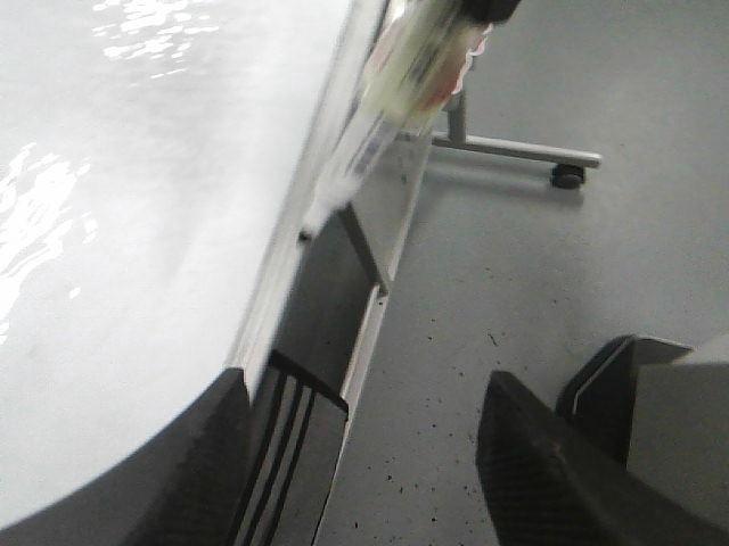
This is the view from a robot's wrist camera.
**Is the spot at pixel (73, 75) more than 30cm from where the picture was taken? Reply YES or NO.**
NO

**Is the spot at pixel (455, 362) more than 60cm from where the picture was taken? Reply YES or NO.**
YES

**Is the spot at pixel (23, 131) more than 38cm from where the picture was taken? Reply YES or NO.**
NO

